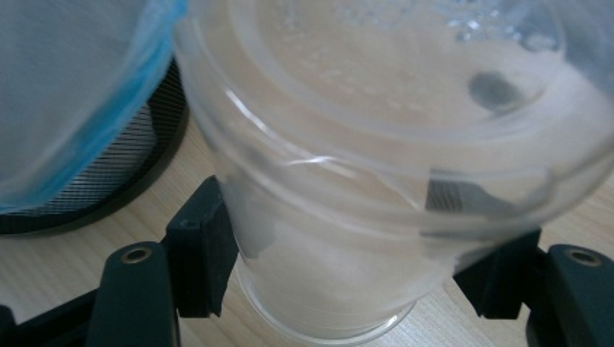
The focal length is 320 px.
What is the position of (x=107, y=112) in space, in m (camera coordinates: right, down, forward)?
(-0.078, -0.024, 0.122)

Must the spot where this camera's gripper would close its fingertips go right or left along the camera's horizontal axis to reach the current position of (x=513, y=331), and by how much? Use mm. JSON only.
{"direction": "right", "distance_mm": 118}

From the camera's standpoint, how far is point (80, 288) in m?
0.18

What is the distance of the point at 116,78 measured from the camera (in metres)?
0.12

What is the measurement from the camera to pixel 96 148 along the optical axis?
0.12m

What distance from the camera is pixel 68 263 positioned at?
190 mm

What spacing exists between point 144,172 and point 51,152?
0.329 feet

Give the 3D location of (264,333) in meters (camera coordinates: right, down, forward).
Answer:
(-0.024, 0.093, 0.182)

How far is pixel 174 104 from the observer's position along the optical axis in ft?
0.71

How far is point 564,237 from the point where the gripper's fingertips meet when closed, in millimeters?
210

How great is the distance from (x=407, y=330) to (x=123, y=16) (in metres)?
0.21

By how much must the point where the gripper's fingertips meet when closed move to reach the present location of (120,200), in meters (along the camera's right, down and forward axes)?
(-0.130, 0.011, 0.092)

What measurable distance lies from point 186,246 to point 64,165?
0.08 meters

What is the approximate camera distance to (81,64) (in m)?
0.10

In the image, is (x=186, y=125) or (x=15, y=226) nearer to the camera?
(x=15, y=226)

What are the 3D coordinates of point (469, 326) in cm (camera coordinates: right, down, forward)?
(10.0, 9.3, 19.0)

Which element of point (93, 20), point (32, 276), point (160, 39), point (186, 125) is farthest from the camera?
point (186, 125)

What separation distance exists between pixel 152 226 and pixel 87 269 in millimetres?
43

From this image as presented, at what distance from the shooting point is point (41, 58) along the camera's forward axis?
0.299 ft

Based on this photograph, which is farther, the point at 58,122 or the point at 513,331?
the point at 513,331

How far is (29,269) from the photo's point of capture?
0.19 metres

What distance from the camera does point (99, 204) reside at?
19.8cm

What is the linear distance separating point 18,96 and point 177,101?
0.14 metres

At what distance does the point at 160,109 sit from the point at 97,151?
8.5 centimetres

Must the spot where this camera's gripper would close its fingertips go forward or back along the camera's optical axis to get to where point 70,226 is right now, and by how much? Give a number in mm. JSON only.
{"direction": "forward", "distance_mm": 86}

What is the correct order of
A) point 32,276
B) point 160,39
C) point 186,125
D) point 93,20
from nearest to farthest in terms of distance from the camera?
point 93,20
point 160,39
point 32,276
point 186,125

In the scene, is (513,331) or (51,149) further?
(513,331)
